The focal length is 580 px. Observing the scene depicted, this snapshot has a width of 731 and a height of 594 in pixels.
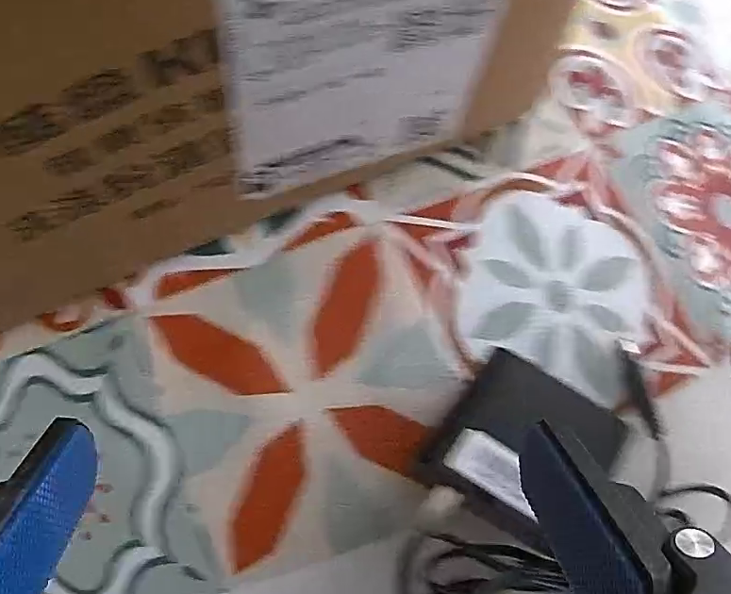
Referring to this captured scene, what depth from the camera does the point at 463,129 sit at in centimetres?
19.6

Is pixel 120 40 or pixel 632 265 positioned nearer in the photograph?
pixel 120 40

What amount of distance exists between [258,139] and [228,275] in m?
0.061

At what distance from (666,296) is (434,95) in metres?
0.113

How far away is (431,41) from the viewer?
14.1cm

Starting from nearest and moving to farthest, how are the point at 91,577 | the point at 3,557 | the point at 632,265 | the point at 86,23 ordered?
the point at 3,557 < the point at 86,23 < the point at 91,577 < the point at 632,265

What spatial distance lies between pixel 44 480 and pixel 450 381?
0.129 meters

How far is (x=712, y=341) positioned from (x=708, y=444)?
38 mm

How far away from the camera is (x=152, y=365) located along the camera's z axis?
18.5cm

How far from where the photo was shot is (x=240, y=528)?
17.0 cm

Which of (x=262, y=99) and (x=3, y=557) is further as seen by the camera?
(x=262, y=99)

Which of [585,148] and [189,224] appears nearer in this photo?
[189,224]

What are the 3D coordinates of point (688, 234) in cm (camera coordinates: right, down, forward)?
(12.8, -2.3, 20.3)

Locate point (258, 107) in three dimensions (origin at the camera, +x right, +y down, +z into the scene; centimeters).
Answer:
(-2.6, -4.7, 13.7)

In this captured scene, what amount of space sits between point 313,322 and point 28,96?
11.6 centimetres

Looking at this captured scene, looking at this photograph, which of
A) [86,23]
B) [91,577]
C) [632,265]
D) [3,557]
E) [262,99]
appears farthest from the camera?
[632,265]

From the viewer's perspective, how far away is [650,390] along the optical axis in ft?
0.605

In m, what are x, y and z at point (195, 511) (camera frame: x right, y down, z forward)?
(-0.053, 0.069, 0.171)

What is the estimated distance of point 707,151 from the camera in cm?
21.5

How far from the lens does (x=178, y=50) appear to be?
108 millimetres

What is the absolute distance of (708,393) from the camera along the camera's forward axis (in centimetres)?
18.4

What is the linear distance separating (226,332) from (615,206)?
0.493ft

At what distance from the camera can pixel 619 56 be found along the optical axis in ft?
0.754
